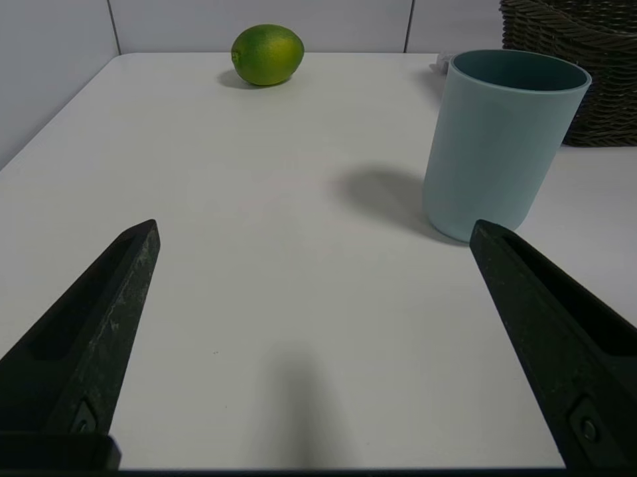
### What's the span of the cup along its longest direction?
approximately 119 millimetres

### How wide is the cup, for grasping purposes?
approximately 68 millimetres

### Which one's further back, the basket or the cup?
the basket

